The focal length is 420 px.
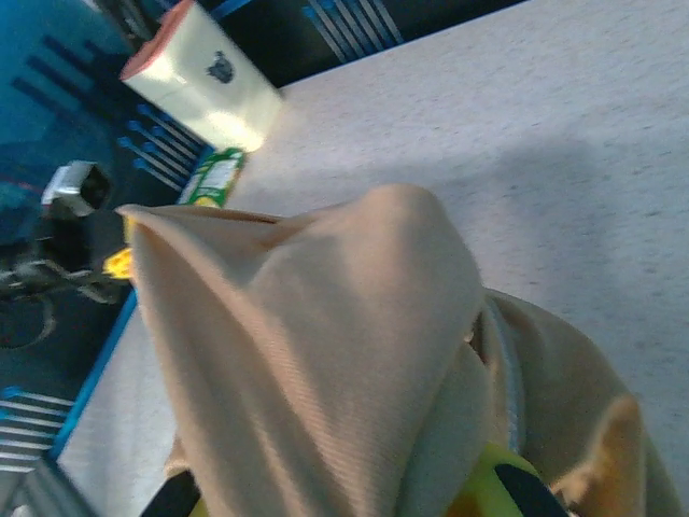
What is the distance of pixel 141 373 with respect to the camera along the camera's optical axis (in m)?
0.610

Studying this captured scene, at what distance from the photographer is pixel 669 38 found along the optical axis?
1.136ft

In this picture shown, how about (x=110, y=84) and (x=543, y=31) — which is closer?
(x=543, y=31)

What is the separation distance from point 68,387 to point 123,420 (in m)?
0.201

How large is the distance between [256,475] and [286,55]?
0.757 metres

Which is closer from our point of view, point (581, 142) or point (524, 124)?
point (581, 142)

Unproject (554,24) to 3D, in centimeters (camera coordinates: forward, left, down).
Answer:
(42.9, -21.5, -24.5)

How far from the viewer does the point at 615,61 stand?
14.41 inches

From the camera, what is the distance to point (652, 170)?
1.005 feet

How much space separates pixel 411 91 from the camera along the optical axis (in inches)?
20.62

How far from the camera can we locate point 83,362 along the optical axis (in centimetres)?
72.1

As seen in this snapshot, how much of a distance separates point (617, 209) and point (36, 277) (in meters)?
0.484

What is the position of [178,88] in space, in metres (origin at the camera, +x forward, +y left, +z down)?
(0.599, 0.241, -0.249)

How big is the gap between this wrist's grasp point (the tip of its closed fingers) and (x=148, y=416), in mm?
553

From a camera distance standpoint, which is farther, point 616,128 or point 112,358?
point 112,358

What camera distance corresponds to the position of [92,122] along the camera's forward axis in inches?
27.98

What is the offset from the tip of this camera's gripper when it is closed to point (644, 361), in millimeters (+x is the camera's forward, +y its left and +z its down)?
(166, -184, 27)

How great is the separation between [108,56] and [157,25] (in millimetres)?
170

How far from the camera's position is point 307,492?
0.058m

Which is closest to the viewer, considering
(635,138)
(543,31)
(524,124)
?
(635,138)

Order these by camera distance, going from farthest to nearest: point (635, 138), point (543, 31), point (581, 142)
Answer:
1. point (543, 31)
2. point (581, 142)
3. point (635, 138)

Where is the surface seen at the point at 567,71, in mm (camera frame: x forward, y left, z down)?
(392, -209, -180)

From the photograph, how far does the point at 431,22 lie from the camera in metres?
0.560

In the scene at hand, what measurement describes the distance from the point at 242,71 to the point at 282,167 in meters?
0.172

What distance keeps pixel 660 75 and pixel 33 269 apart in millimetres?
548

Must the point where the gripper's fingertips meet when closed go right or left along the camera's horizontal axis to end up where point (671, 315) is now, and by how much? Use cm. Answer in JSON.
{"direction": "right", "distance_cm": 20.2}

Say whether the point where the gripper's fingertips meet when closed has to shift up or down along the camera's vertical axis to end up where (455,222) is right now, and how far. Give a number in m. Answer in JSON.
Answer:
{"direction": "up", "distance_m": 0.072}
